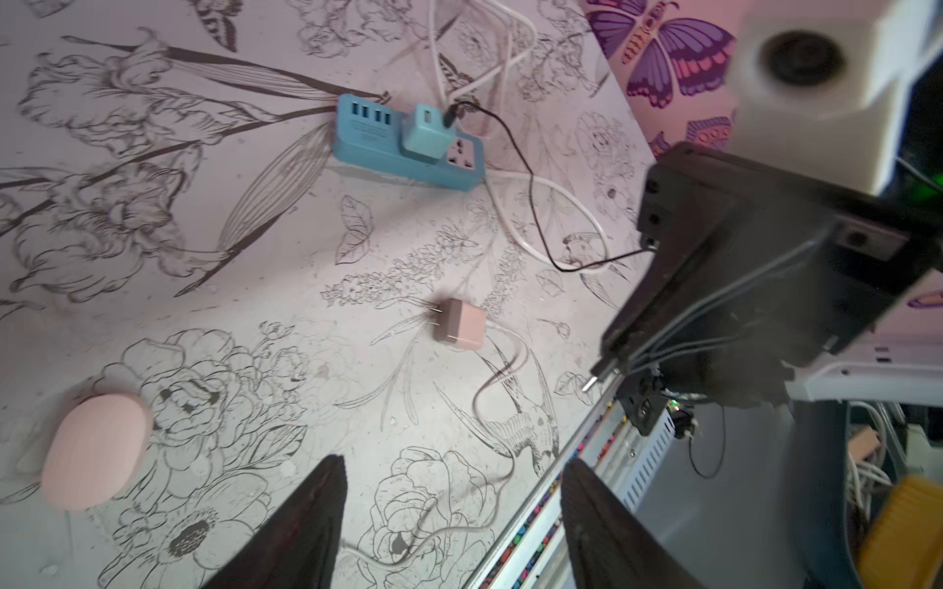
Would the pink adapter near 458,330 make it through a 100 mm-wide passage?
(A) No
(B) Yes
B

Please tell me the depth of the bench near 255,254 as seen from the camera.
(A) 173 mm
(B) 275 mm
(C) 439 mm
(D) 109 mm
B

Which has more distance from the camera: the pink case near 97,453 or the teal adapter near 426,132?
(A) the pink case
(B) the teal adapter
B

